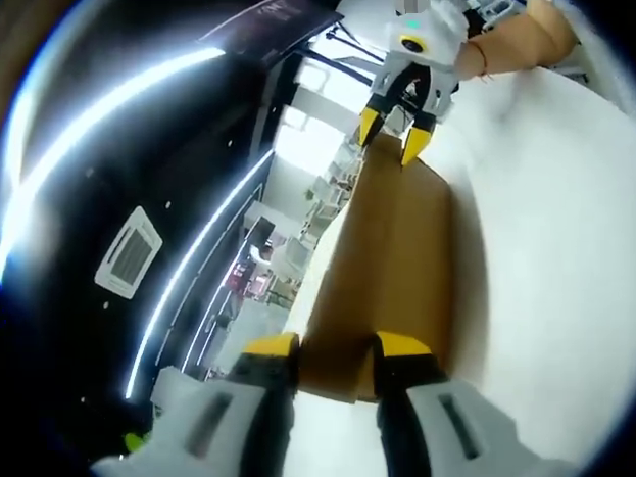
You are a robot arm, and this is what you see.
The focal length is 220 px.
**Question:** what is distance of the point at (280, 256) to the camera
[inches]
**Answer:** 108.2 in, roughly.

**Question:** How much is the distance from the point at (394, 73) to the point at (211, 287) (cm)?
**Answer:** Somewhere around 574.3 cm.

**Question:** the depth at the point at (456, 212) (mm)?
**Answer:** Close to 236 mm.

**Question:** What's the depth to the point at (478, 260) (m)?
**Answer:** Around 0.171 m.

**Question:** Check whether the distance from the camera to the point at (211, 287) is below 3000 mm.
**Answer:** no

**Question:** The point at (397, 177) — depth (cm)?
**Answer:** That's 20.9 cm.

